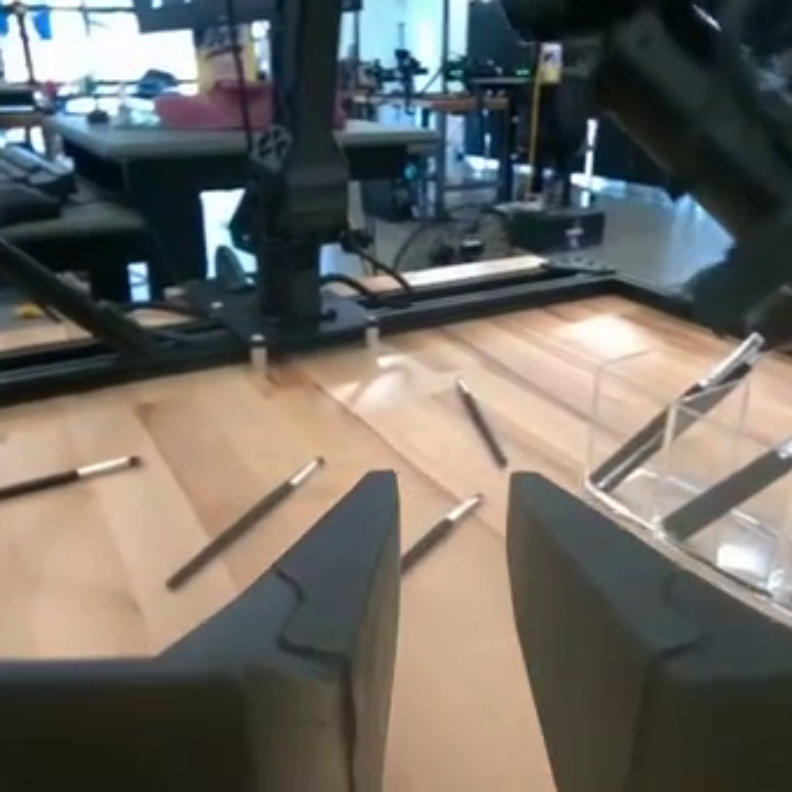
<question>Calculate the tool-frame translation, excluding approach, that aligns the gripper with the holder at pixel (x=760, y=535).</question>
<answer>19.1 cm right, 17.0 cm down.</answer>
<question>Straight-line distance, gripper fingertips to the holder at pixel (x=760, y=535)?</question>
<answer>36.3 cm.</answer>
